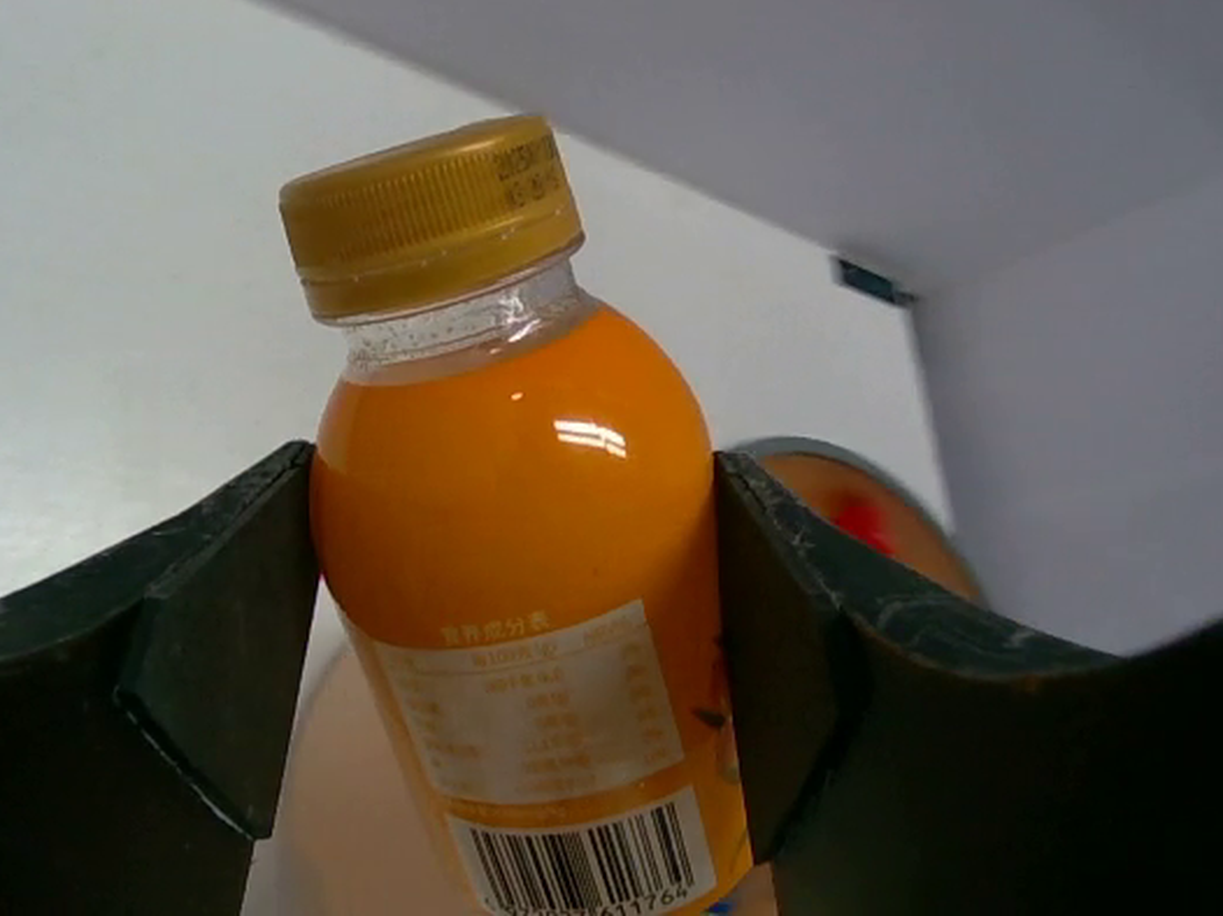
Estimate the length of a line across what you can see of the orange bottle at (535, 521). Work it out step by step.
Physical span ~ 5.6 cm
Endpoints: (317, 543), (713, 504)
Span in the image = sqrt((713 - 317)**2 + (543 - 504)**2) = 398 px
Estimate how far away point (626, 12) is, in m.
0.589
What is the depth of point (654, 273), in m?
0.712
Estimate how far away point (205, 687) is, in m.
0.095
